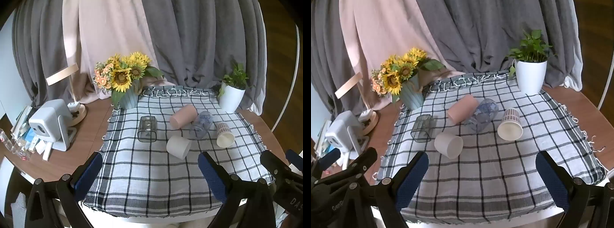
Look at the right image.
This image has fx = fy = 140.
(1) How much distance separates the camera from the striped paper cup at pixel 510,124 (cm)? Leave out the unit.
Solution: 37.3
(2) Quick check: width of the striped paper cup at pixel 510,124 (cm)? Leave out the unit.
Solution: 6.7
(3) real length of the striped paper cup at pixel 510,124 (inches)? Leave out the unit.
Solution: 3.8
